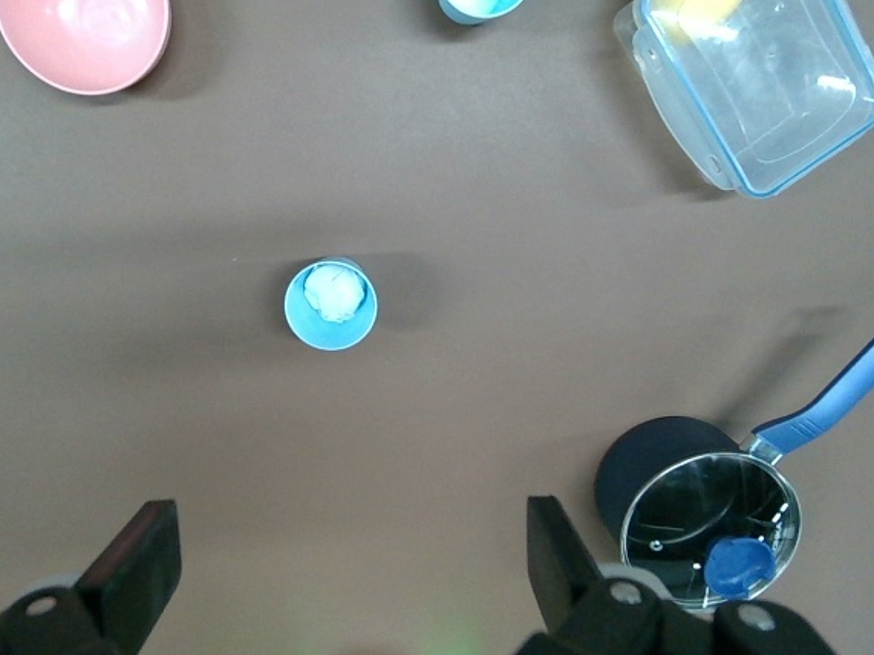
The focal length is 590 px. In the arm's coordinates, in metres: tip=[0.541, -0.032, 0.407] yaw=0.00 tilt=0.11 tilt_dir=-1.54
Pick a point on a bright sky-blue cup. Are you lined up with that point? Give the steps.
Bright sky-blue cup: pixel (323, 334)
Spot straight below the gripper: (376, 254)
Offset right in the image: about -0.049 m
Offset up in the image: about -0.065 m
Image right, in the arm's axes = (cos(yaw), sin(yaw)) = (cos(0.00), sin(0.00)) = (1.000, 0.000)
Image up, in the arm's axes = (-sin(yaw), cos(yaw)) = (0.000, 1.000)
Move = offset right * image right + offset up * image up = -0.049 * (1.000, 0.000) + (-0.065) * (0.000, 1.000) = (-0.049, -0.065) m
Goal = tip + move = (0.541, -0.032) + (-0.049, -0.065) = (0.492, -0.097) m
Distance to move = sqrt((-0.049)^2 + (-0.065)^2) = 0.081 m
Lined up (within 0.02 m)? 0.081 >= 0.02, so no
